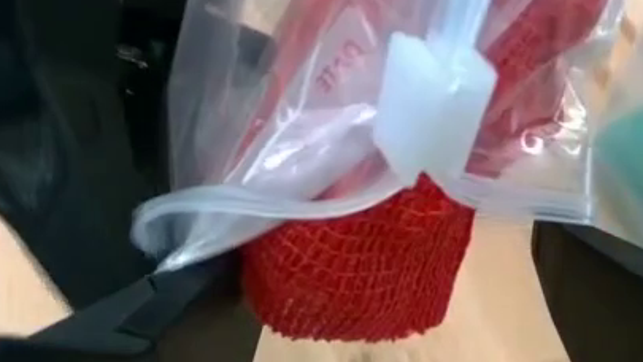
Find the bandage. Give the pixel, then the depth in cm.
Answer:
(385, 242), 9.0 cm

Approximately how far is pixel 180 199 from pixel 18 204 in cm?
4.1

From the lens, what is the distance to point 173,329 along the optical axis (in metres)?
0.06

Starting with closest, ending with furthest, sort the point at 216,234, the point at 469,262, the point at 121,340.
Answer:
the point at 121,340, the point at 216,234, the point at 469,262

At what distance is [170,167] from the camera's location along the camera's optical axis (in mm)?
98

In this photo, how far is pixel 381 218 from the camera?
88 mm

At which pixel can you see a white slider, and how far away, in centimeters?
[432,107], 7.6 centimeters

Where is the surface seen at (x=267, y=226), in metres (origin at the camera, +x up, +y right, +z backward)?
(-0.007, -0.009, -0.086)

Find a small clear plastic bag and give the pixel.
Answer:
(327, 107)

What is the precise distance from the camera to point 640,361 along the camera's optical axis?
0.235ft

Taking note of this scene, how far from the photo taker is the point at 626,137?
298 mm

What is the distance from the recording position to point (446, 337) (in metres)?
0.28

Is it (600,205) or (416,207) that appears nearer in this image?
(416,207)

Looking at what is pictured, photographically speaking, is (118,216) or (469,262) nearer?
(118,216)

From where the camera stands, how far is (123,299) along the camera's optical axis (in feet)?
0.23

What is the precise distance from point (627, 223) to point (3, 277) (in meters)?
0.37

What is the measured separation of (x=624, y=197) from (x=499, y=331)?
0.12m

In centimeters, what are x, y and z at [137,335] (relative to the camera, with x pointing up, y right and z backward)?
(-1.7, -2.1, -6.1)

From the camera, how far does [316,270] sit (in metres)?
0.09

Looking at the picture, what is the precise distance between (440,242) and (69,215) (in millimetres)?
68
